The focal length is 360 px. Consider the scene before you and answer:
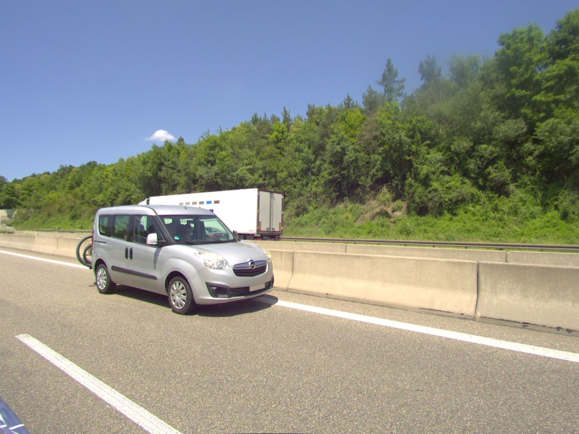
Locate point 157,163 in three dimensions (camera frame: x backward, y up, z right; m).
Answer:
(-63.68, 9.32, -23.68)

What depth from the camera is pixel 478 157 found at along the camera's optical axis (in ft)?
103

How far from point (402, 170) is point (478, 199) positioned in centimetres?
976

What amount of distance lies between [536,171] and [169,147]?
56.5 metres

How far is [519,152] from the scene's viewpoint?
32.3m

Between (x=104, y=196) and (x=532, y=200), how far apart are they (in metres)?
72.9

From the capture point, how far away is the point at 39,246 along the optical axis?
58.7 feet

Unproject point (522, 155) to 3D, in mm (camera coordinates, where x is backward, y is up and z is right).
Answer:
(-30669, 4911, 19172)

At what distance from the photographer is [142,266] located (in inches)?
249

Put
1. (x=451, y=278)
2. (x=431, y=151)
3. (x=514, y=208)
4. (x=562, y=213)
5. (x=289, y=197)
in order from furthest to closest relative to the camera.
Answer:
(x=431, y=151) → (x=514, y=208) → (x=562, y=213) → (x=289, y=197) → (x=451, y=278)

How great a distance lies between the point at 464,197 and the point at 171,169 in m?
48.2

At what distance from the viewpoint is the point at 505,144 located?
30.9 m

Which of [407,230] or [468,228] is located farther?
[407,230]

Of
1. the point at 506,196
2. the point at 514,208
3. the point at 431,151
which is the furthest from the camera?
the point at 431,151

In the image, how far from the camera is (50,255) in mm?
16436

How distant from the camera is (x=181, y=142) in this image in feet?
258

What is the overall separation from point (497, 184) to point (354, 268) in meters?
30.5

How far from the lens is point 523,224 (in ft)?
91.3

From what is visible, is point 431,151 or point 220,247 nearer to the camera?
point 220,247

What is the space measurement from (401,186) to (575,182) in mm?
13718

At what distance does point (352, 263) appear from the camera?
6.78m

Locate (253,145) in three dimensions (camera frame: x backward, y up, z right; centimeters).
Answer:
(-5515, 1070, -548)
